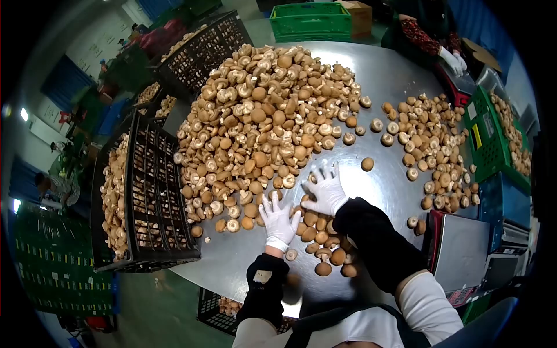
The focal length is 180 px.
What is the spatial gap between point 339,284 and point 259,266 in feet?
0.789

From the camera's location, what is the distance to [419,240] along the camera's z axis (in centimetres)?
38.7

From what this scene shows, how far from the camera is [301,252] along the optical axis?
0.478m

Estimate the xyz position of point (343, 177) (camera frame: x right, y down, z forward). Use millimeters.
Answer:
(221, 4, 518)

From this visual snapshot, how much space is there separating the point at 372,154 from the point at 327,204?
25.7 centimetres

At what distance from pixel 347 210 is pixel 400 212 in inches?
8.98

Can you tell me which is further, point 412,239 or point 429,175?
point 429,175

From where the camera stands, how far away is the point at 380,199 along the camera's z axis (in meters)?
0.458

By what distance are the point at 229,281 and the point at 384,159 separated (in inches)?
25.22

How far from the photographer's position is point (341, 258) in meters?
0.402

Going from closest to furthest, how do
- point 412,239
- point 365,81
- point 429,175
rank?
point 412,239, point 429,175, point 365,81

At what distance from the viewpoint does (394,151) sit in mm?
489

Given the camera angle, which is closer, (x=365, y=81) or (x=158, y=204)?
(x=158, y=204)

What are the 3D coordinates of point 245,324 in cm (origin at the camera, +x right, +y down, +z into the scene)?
(-5.3, 29.6, 26.1)

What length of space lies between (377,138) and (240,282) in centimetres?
65.3

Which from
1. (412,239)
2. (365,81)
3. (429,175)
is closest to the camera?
(412,239)

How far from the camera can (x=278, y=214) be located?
0.478 metres

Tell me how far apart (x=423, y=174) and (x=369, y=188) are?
8.77 inches

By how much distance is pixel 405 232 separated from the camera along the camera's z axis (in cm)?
40.5

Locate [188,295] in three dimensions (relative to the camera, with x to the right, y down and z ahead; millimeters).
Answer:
(-756, 1075, 1218)

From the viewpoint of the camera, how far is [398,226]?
0.417 m

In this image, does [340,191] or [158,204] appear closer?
[340,191]

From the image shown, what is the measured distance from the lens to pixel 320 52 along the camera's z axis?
0.725m
